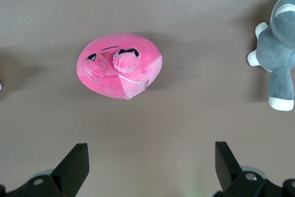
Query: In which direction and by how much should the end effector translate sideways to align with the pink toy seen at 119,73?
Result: left: 7.8 centimeters
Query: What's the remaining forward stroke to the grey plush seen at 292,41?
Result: approx. 27.3 centimeters
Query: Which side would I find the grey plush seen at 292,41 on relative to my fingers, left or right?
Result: right
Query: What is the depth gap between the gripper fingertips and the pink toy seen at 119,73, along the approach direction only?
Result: approx. 26.0 centimeters
